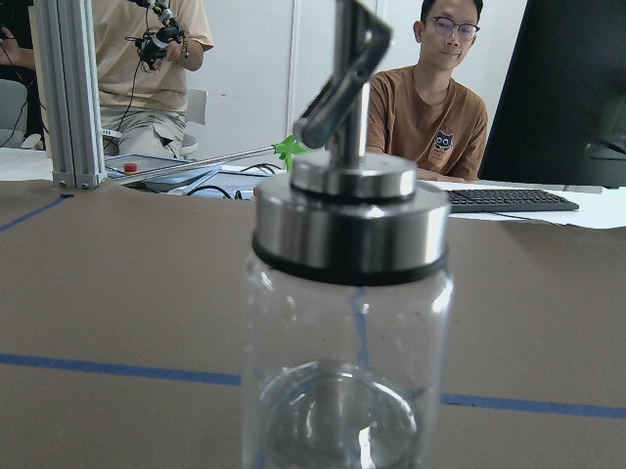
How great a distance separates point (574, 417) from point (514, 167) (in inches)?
21.66

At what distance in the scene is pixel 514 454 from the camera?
0.827 feet

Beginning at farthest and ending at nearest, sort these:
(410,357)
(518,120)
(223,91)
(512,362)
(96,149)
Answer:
(223,91), (518,120), (96,149), (512,362), (410,357)

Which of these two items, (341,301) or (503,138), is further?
(503,138)

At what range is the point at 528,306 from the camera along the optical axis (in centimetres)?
41.9

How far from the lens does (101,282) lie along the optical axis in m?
0.405

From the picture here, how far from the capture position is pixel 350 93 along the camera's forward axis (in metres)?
0.106

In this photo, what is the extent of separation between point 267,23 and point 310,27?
0.731 ft

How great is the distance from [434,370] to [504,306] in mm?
295

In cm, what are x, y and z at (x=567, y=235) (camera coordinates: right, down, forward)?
(34.8, 0.4, 62.1)

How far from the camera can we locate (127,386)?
28.2cm

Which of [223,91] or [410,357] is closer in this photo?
[410,357]

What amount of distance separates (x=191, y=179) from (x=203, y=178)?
0.029 meters

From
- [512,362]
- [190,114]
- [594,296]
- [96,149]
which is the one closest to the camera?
[512,362]

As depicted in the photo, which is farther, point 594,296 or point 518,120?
point 518,120

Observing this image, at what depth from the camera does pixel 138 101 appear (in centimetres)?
163.9

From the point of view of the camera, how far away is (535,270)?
0.500 m

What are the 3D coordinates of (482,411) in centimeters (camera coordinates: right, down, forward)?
(10.6, 11.2, 28.3)

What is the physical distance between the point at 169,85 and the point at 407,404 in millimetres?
1770

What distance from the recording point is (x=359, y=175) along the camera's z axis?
104 mm

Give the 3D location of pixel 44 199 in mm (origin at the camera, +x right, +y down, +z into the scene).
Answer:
(-360, -44, 604)

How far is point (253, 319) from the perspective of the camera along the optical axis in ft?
0.379

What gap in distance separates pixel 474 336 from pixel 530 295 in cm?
11.5
